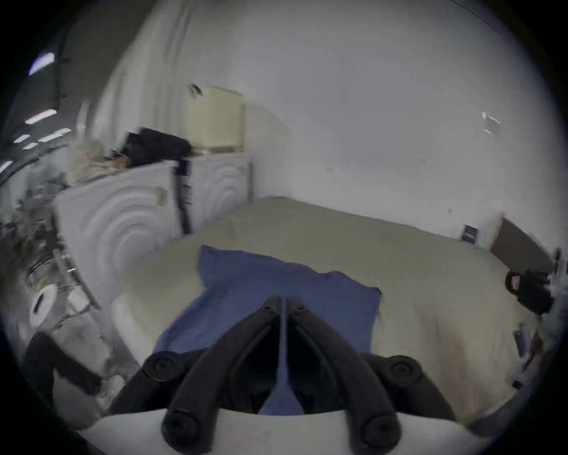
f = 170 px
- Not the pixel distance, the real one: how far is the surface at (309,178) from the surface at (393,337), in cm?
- roughly 109.5 centimeters
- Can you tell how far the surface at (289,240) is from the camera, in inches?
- roughly 27.4 inches
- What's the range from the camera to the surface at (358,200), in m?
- roughly 1.103 meters
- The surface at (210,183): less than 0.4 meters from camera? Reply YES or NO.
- NO
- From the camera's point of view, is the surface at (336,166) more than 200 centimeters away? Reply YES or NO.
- NO
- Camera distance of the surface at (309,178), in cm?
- roughly 118.9 centimeters
